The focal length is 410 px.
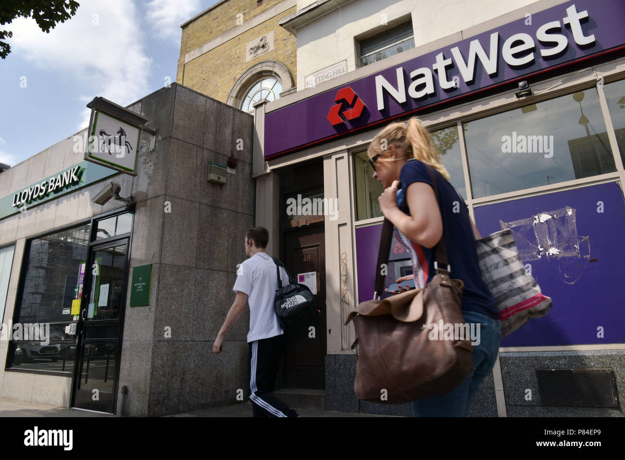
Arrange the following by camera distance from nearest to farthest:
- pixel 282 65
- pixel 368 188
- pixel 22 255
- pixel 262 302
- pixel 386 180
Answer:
pixel 386 180, pixel 262 302, pixel 368 188, pixel 22 255, pixel 282 65

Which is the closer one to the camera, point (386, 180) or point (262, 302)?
point (386, 180)

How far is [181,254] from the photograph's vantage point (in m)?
6.39

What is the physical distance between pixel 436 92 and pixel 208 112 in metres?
3.92

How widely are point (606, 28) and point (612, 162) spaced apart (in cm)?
160

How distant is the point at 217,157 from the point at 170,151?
946 mm

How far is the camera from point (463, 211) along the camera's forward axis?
1835mm

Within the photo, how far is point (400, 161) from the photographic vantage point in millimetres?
2021

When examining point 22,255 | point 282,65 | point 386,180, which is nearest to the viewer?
point 386,180

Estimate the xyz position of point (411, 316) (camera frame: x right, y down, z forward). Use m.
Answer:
(0.37, 0.32, 1.52)

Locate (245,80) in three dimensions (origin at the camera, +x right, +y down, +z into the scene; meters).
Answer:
(-1.97, -4.42, 12.22)

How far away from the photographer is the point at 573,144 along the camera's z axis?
512cm

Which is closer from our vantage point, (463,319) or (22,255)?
(463,319)

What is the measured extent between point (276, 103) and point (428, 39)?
9.30 feet

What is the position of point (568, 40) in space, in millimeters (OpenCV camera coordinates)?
(3154, -2327, 5090)

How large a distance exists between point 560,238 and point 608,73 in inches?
80.5

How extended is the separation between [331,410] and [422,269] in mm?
4725

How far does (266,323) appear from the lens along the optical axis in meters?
3.77

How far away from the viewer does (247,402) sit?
6773 mm

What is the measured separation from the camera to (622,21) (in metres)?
4.81

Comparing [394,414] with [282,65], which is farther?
[282,65]
